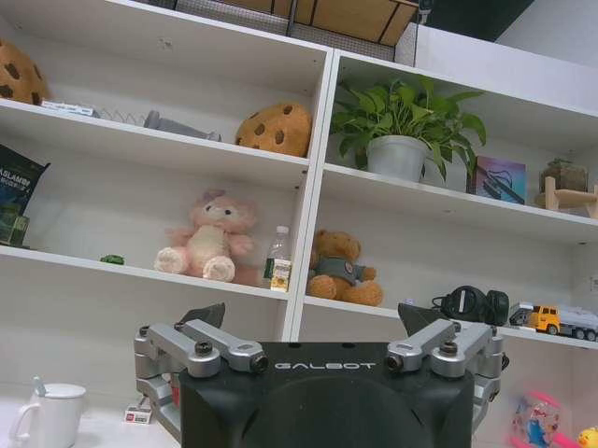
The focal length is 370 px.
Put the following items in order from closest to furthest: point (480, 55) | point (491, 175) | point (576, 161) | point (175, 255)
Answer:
point (175, 255) < point (491, 175) < point (576, 161) < point (480, 55)

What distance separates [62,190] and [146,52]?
0.491 m

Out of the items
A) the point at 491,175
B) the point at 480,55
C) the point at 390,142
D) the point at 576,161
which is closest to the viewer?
the point at 390,142

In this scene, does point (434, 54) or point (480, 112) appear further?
point (434, 54)

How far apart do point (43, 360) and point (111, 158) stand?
23.43 inches

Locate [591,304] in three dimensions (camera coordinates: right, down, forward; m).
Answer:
(0.952, 0.252, 1.158)

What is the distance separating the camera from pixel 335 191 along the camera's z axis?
3.604 feet

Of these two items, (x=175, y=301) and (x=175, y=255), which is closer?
(x=175, y=255)

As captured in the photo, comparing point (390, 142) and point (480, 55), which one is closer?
point (390, 142)

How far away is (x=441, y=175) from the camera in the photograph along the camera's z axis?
47.44 inches

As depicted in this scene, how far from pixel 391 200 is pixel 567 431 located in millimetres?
933

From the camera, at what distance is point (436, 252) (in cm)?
119.9

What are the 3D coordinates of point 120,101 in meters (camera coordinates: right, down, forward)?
(-0.546, -0.392, 1.129)

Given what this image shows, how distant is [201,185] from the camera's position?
3.674 feet

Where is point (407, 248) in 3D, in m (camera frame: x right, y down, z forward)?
(0.367, 0.072, 1.187)

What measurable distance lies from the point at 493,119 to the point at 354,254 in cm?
65.5

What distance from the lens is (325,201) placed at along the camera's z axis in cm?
117.4

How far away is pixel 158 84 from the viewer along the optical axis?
1155 mm

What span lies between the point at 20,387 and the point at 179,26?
1048 millimetres

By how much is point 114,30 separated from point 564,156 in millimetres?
1568

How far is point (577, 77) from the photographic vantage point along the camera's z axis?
1.458 m

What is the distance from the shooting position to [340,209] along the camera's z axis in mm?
1177

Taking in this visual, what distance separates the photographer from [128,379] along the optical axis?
0.990 m
